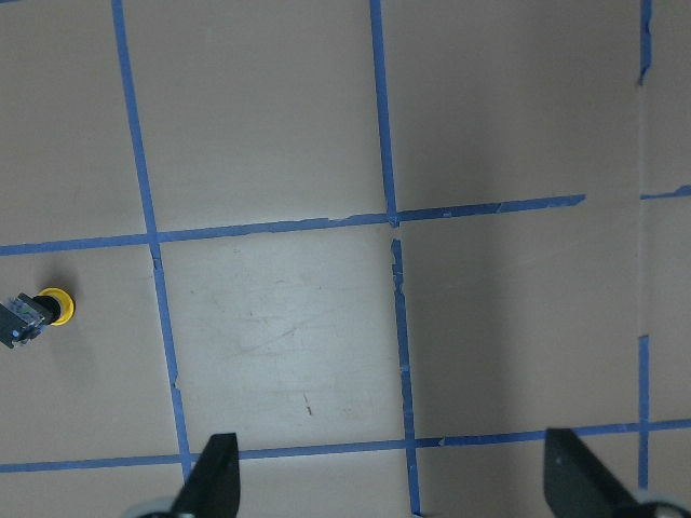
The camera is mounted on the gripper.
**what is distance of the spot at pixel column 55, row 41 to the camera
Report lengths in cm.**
Around 47.5 cm.

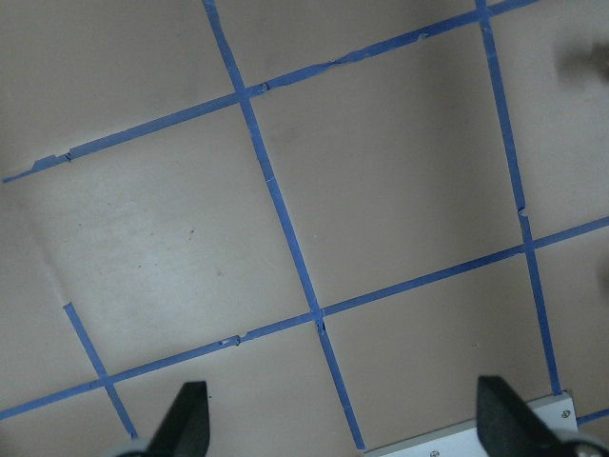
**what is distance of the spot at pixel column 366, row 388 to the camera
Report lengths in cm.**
Around 51.0 cm.

